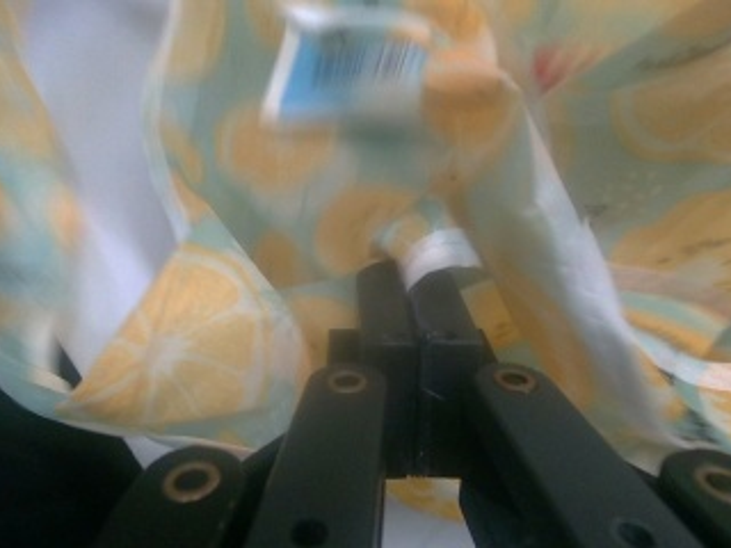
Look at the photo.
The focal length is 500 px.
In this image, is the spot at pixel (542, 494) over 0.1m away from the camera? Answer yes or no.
no

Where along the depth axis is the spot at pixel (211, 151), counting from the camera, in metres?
0.187m

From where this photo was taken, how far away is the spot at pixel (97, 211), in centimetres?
19.3cm

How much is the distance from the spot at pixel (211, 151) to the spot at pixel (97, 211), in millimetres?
52mm

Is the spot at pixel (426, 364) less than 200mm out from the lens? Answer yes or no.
yes

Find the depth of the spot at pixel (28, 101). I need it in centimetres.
20.7cm

